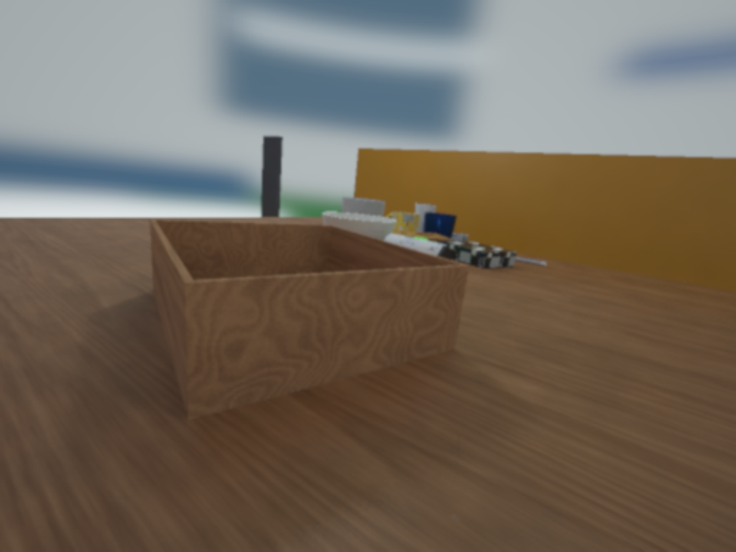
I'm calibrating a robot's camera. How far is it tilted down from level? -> 14 deg
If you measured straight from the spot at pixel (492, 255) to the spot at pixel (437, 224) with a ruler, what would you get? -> 28.2 cm
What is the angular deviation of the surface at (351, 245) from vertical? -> 0 deg
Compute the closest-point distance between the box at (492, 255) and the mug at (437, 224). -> 12.4 cm
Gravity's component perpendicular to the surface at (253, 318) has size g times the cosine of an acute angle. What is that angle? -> 90 deg
